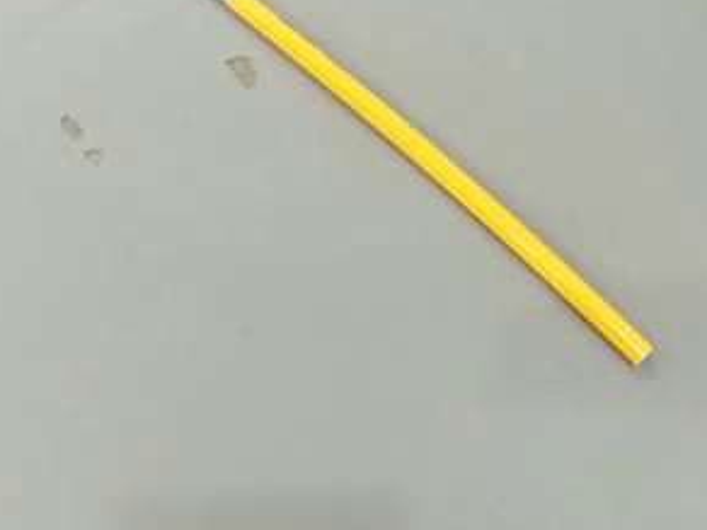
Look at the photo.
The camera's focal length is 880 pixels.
> For this image, determine the depth of pixel (364,509). Reply in plain English.
About 9.3 inches from the camera.
> What's the distance to the pencil seen at (424,156) from the camera position? Reply in plain English.
About 10.0 inches from the camera.
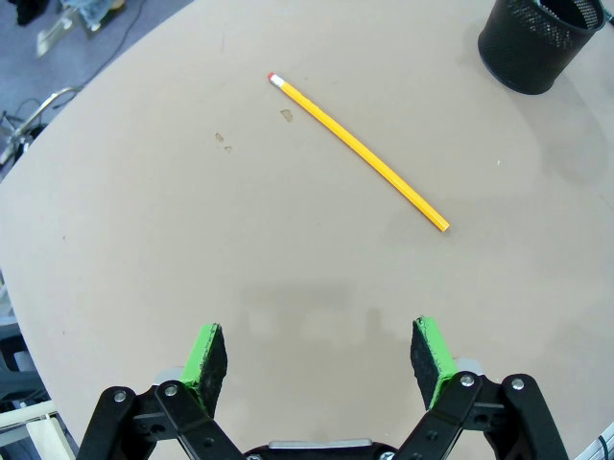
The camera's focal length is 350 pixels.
> For this image, determine the depth of pixel (578,280). Reply in plain English.
About 8.4 inches from the camera.
> What's the distance to pixel (413,443) from the camera position? Reply in plain English.
About 2.7 inches from the camera.
